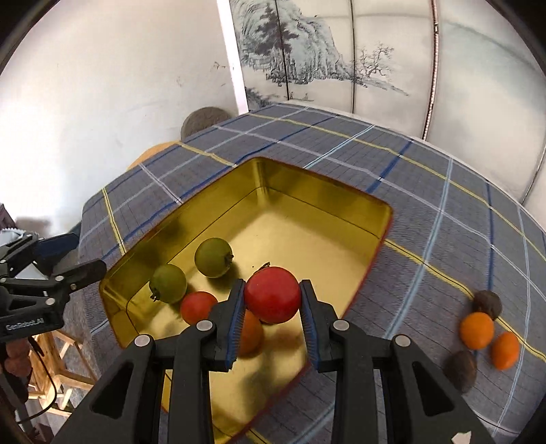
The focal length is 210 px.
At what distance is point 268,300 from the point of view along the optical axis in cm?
9.7

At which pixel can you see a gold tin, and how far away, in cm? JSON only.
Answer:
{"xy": [307, 191], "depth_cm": 23.3}

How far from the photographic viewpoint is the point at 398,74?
547 millimetres

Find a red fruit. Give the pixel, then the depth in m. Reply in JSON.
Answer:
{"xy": [272, 299], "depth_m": 0.097}

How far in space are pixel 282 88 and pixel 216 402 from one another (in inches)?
60.89

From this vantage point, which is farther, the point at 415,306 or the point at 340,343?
the point at 415,306

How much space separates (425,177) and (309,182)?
0.222 metres

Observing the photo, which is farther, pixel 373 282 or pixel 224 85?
pixel 224 85

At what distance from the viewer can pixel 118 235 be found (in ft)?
0.844

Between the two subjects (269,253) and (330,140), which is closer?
(269,253)

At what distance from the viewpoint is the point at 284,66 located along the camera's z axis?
103.9 cm

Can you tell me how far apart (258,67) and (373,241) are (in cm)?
157.1

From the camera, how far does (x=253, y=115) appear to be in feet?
1.710

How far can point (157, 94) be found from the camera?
1.113 m

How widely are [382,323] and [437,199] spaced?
0.214 m

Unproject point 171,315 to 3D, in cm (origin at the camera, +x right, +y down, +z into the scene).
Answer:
(-9.5, 7.9, 17.2)

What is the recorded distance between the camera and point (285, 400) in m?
0.117

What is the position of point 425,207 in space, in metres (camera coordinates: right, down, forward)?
(0.208, -0.033, 0.227)

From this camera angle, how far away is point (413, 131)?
2.061 ft
